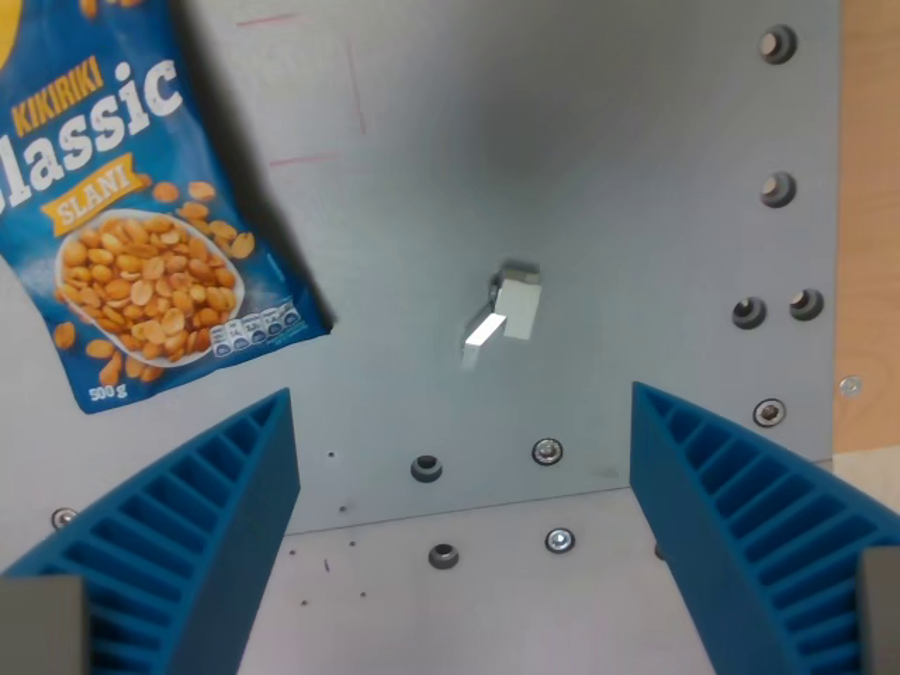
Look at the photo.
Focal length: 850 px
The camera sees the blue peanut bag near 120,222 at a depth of 0.391 metres.
